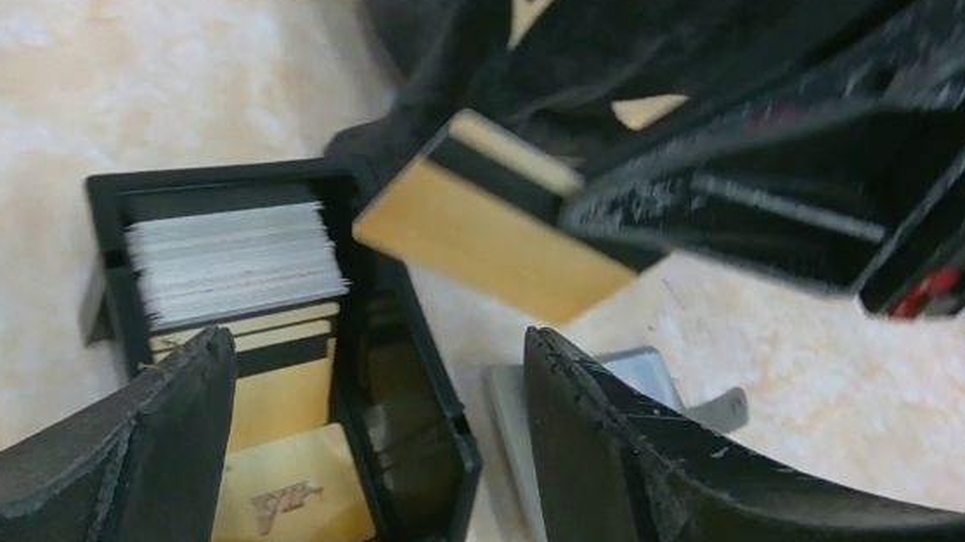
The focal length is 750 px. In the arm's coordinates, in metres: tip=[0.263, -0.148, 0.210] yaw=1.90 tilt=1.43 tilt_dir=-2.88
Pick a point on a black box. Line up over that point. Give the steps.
Black box: pixel (394, 399)
Going straight down, the gripper lands at: (180, 527)
Offset right in the image ≈ 0.076 m
Offset up in the image ≈ 0.053 m
Image right, in the arm's axes = (cos(yaw), sin(yaw)) = (cos(1.90), sin(1.90)) = (-0.323, 0.946)
Image up, in the arm's axes = (-sin(yaw), cos(yaw)) = (-0.946, -0.323)
Move = offset right × image right + offset up × image up = 0.076 × (-0.323, 0.946) + 0.053 × (-0.946, -0.323) = (-0.075, 0.055) m
Target = tip + move = (0.263, -0.148) + (-0.075, 0.055) = (0.188, -0.093) m
Length of the move = √((-0.075)² + 0.055²) = 0.093 m
Already lined up (within 0.02 m)? 0.093 ≥ 0.02, so no
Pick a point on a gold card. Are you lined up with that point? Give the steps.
Gold card: pixel (291, 518)
Going straight down, the gripper lands at: (180, 527)
Offset right in the image ≈ 0.047 m
Offset up in the image ≈ 0.008 m
Image right, in the arm's axes = (cos(yaw), sin(yaw)) = (cos(1.90), sin(1.90)) = (-0.323, 0.946)
Image up, in the arm's axes = (-sin(yaw), cos(yaw)) = (-0.946, -0.323)
Move = offset right × image right + offset up × image up = 0.047 × (-0.323, 0.946) + 0.008 × (-0.946, -0.323) = (-0.023, 0.042) m
Target = tip + move = (0.263, -0.148) + (-0.023, 0.042) = (0.240, -0.106) m
Length of the move = √((-0.023)² + 0.042²) = 0.048 m
Lined up (within 0.02 m)? 0.048 ≥ 0.02, so no
